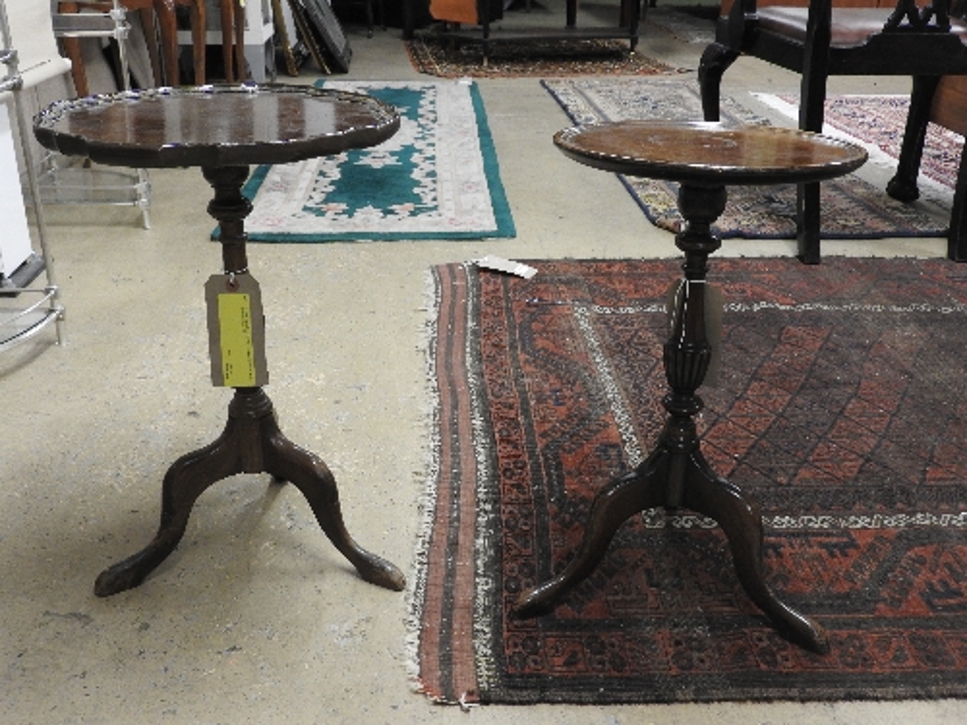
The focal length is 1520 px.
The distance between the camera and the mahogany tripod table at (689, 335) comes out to 1.63 m.
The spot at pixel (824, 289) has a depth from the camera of 2.56 m.
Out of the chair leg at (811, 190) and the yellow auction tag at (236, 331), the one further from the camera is the chair leg.
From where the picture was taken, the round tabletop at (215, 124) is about 1.58 m away.
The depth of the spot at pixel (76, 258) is 2.68 m.
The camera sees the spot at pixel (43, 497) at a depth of 1.84 m.
